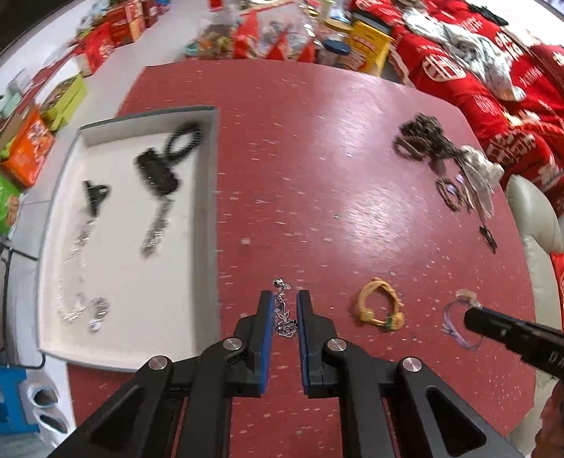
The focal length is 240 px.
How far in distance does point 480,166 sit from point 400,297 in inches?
12.59

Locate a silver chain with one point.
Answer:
(283, 315)

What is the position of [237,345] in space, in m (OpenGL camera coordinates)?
(-0.016, -0.041, -0.078)

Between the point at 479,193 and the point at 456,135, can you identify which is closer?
the point at 479,193

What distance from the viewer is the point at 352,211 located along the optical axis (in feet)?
0.898

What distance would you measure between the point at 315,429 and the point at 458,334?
0.689ft

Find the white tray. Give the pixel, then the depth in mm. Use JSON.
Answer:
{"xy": [126, 281], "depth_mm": 202}

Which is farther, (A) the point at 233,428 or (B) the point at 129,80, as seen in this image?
(B) the point at 129,80

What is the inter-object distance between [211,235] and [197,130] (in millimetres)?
157

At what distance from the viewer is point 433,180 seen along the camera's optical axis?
1.057 feet

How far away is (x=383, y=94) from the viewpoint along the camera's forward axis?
0.398m

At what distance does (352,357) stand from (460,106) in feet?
4.433

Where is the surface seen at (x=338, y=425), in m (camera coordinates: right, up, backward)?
(0.055, -0.194, -0.177)

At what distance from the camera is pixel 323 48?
0.603 m

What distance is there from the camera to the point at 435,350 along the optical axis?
21.8 centimetres

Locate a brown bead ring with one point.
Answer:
[450,193]

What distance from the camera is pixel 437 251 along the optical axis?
271 millimetres

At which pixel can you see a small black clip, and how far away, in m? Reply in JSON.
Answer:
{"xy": [488, 237], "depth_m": 0.295}

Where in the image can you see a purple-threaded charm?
(462, 320)

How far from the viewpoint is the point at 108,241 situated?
213mm

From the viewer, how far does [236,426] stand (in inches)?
6.56

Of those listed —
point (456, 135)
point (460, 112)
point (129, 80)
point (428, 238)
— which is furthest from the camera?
point (129, 80)

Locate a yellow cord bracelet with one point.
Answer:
[380,307]
